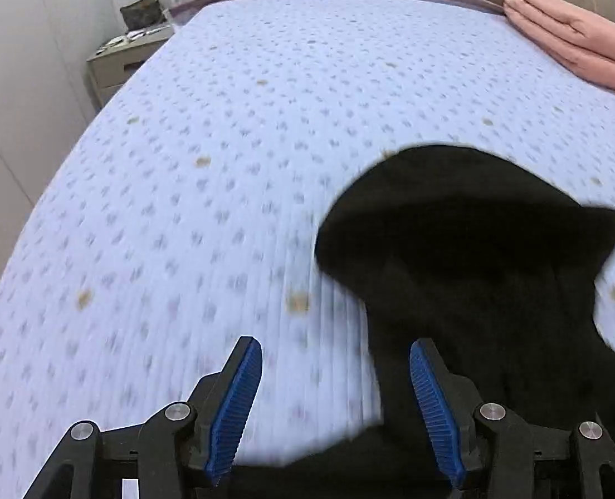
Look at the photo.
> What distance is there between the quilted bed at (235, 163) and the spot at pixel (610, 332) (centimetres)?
45.6 centimetres
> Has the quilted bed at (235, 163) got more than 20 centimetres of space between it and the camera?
yes
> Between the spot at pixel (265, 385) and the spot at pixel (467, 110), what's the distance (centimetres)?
48.4 centimetres
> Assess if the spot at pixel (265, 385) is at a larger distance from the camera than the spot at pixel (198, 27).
no
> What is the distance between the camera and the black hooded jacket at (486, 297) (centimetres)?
24.3 centimetres
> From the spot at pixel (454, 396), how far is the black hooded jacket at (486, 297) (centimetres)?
19.3 centimetres
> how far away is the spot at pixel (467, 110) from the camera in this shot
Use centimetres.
46.9 centimetres
